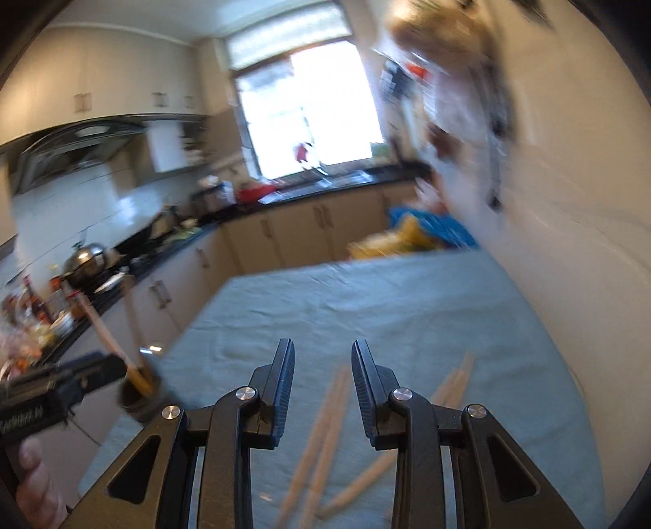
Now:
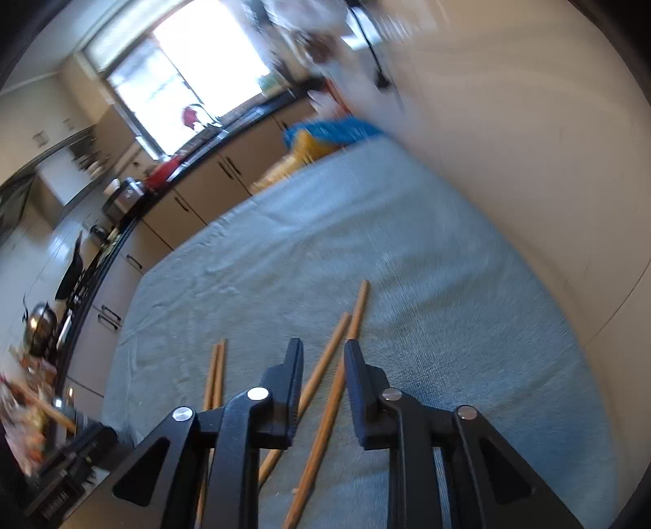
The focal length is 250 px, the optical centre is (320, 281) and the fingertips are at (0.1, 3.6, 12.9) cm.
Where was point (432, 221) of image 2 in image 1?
[515, 326]
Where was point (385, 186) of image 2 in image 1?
[487, 293]
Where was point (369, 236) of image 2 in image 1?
[473, 325]
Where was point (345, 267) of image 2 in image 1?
[456, 341]
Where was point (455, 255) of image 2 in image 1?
[526, 350]
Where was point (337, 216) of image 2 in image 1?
[451, 304]
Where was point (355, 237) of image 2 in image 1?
[464, 322]
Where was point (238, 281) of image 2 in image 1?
[364, 325]
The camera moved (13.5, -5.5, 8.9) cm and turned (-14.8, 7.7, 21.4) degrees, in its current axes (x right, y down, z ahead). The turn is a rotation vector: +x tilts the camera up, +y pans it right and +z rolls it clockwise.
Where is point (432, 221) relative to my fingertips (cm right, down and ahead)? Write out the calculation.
In image 1: (515, 326)
Lens distortion: too large to triangulate
Estimated depth: about 24.8 cm
Right of the camera: about 12.2 cm
Down from the camera: about -6.6 cm
Offset = (right, down, depth) - fingertips = (12.2, -6.6, 24.8) - (0.1, 3.6, 12.9) = (12.1, -10.2, 11.9) cm
Between the fingers? no
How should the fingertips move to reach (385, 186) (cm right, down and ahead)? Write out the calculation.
In image 1: (487, 293)
Lens distortion: too large to triangulate
Estimated depth: about 32.0 cm
Right of the camera: about 9.0 cm
Down from the camera: about -13.1 cm
Offset = (right, down, depth) - fingertips = (9.0, -13.1, 32.0) - (0.1, 3.6, 12.9) = (8.9, -16.7, 19.1) cm
Between the fingers? no
